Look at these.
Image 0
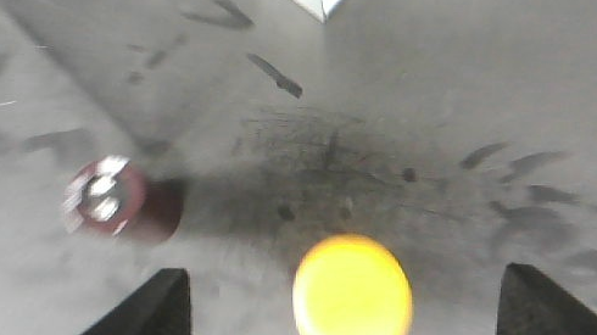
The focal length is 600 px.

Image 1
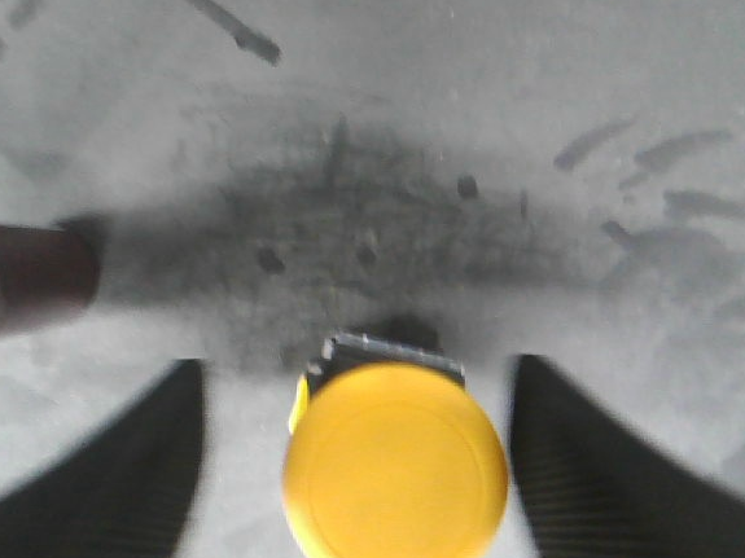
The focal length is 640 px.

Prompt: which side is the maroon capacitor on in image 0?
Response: left

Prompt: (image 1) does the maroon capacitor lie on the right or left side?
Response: left

